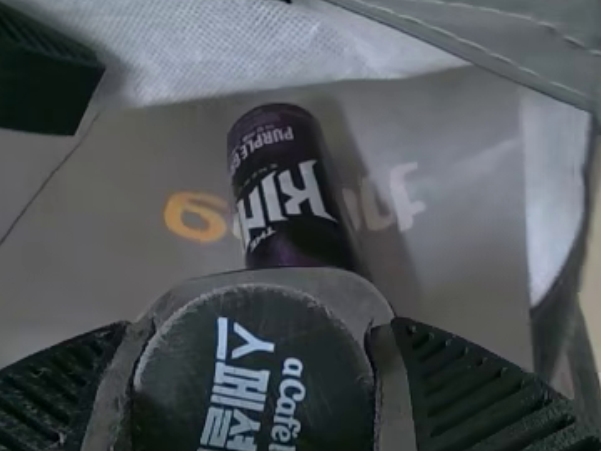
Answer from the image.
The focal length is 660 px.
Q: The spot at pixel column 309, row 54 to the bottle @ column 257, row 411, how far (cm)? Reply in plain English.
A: The actual distance between the spot at pixel column 309, row 54 and the bottle @ column 257, row 411 is close to 10.4 centimeters.
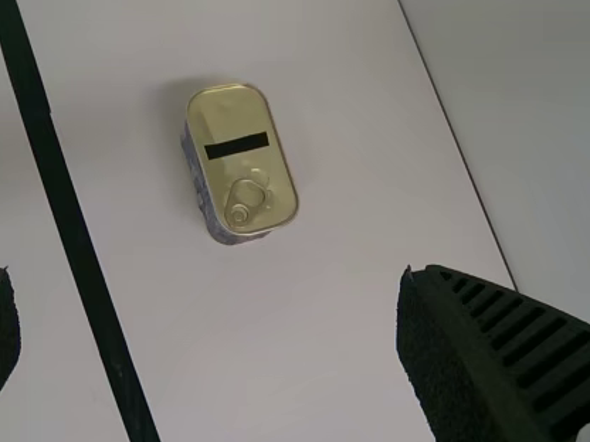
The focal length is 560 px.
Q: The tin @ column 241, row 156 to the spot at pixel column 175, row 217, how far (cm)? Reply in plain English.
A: The actual distance between the tin @ column 241, row 156 and the spot at pixel column 175, row 217 is close to 6.6 centimeters.
